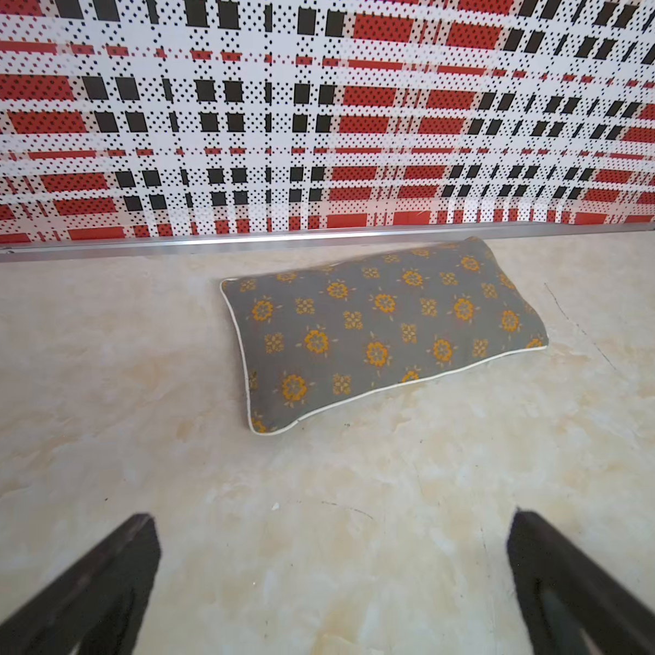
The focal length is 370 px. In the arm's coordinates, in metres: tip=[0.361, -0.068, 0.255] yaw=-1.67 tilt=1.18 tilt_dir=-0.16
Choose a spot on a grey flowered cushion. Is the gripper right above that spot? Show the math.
Grey flowered cushion: at (386, 329)
Going straight down, the gripper lands at: (290, 618)
Offset right in the picture ≈ 0.081 m
Offset up in the picture ≈ 0.221 m
Picture right, in the arm's axes = (cos(yaw), sin(yaw)) = (cos(-1.67), sin(-1.67)) = (-0.099, -0.995)
Picture up, in the arm's axes = (-sin(yaw), cos(yaw)) = (0.995, -0.099)
Move = offset right × picture right + offset up × picture up = 0.081 × (-0.099, -0.995) + 0.221 × (0.995, -0.099) = (0.212, -0.102) m
New position = tip + move = (0.361, -0.068) + (0.212, -0.102) = (0.573, -0.170) m
Distance to move = √(0.212² + (-0.102)²) = 0.235 m
Lined up (within 0.02 m)? 0.235 ≥ 0.02, so no
